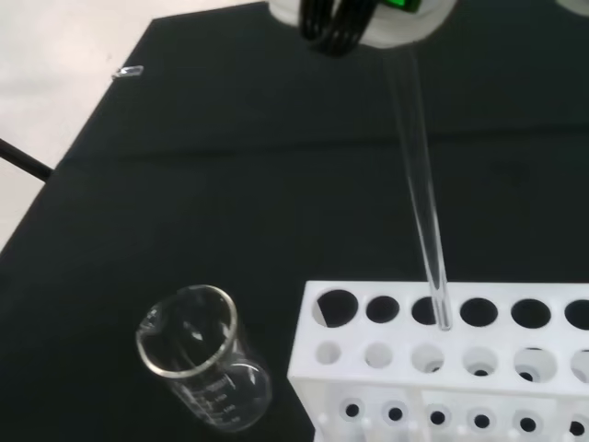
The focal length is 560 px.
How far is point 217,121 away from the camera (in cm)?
69.8

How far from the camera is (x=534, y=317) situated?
35.5cm

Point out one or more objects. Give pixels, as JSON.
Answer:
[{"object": "thin clear glass rod", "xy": [422, 203]}]

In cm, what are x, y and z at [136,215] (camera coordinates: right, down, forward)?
(-17.4, -0.7, 61.2)

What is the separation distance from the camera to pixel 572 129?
1.780 ft

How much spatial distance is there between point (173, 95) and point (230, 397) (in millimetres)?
493

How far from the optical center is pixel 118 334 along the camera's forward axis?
50.7cm

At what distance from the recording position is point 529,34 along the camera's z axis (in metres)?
0.660

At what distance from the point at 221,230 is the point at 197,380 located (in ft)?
0.754

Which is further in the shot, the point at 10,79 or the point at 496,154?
the point at 10,79

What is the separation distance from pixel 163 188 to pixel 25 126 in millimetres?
1952

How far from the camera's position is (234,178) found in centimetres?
61.6

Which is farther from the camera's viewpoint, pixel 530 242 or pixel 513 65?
pixel 513 65

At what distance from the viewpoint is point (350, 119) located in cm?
63.6

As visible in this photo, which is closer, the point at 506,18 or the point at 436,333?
the point at 436,333

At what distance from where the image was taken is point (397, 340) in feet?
1.104

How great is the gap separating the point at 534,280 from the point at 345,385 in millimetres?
200

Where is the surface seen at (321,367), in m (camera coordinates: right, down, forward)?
(0.015, 0.087, 0.336)
